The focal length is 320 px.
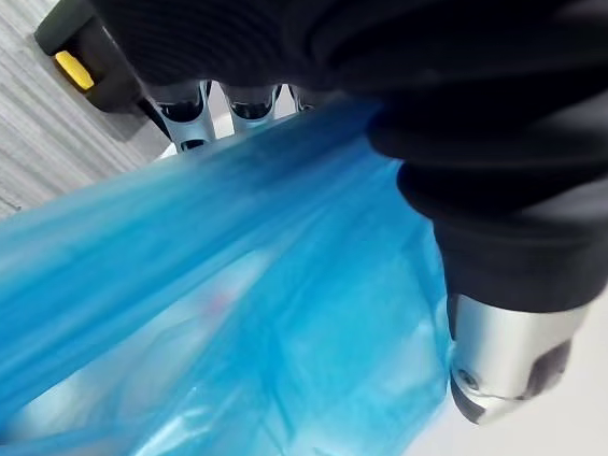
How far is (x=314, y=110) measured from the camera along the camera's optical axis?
9.4 cm

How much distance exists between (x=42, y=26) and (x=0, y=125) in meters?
0.432

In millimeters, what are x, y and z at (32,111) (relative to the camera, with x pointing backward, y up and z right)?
(-931, 315, -731)

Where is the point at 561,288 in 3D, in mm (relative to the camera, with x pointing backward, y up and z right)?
(-65, -13, 54)

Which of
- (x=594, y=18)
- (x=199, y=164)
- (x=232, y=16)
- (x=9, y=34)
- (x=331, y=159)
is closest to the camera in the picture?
(x=594, y=18)

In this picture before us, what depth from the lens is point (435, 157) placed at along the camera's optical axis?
0.204 ft

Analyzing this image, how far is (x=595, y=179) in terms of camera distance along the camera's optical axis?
2.27 inches

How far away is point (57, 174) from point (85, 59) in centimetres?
45.1

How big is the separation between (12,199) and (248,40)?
3.233 feet

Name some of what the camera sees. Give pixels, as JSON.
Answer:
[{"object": "blue film", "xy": [241, 322]}]

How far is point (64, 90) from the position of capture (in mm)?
1061

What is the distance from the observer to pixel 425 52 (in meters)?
0.044

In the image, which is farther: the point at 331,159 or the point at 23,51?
the point at 23,51

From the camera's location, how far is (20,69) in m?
0.954

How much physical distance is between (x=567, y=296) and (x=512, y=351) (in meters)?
0.017

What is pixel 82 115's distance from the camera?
1088mm

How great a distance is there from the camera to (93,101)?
1173 millimetres

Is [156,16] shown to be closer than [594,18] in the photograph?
No
